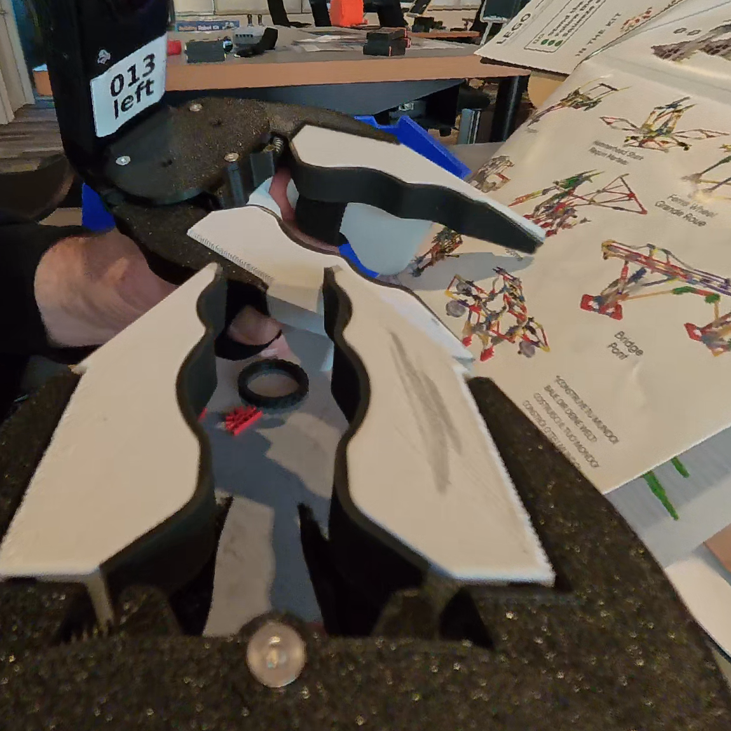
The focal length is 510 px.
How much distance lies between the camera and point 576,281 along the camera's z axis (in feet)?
0.56

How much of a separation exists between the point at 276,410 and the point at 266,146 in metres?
0.16

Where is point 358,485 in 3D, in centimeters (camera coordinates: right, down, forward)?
(-0.2, 1.7, 7.6)

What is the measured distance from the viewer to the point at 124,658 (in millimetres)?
50

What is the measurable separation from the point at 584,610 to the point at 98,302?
0.23 m

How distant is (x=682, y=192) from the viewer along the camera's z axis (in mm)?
174

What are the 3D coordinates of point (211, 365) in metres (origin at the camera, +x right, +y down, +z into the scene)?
(-0.032, 0.000, 0.099)

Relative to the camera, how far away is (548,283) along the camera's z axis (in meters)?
0.18

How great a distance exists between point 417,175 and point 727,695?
0.16 metres

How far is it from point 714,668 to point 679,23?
0.900 feet

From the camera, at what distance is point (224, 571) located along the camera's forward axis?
224 millimetres

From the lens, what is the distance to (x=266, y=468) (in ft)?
0.89

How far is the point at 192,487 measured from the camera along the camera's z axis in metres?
0.07

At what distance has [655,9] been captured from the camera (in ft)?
0.91

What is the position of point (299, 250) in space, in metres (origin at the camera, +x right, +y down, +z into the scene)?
(-0.023, -0.038, 0.164)

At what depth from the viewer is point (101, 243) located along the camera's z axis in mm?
225
